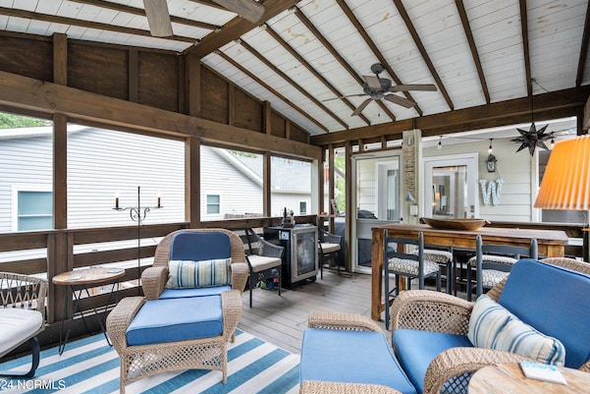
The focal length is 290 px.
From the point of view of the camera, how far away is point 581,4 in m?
2.52

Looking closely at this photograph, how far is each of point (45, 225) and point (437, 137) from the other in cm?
580

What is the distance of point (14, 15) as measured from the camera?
7.90ft

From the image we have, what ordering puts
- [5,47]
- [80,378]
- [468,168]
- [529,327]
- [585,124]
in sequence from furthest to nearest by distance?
[468,168], [585,124], [5,47], [80,378], [529,327]

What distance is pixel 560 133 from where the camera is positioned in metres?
4.70

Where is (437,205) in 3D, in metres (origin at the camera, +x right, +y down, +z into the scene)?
(2.90, 0.18, 5.92)

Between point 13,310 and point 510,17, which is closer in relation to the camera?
point 13,310

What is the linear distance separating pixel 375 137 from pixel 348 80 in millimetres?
1472

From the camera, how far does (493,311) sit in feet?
5.19

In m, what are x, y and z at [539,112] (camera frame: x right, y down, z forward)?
(3.28, -1.14, 3.89)

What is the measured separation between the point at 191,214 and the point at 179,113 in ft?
4.40

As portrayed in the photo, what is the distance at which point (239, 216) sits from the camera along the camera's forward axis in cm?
475

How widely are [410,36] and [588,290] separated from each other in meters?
2.83

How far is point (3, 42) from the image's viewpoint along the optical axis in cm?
259

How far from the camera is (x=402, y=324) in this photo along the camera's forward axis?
6.35ft

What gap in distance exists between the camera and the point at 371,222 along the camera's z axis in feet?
17.6

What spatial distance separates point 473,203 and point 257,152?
4.31m

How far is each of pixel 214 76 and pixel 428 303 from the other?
400 cm

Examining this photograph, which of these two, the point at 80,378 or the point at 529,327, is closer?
the point at 529,327

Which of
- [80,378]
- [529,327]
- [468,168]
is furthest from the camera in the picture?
[468,168]

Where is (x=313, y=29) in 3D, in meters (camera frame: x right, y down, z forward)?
(0.21, -1.87, 3.20)

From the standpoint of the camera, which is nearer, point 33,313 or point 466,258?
point 33,313

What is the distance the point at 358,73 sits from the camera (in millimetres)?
3834
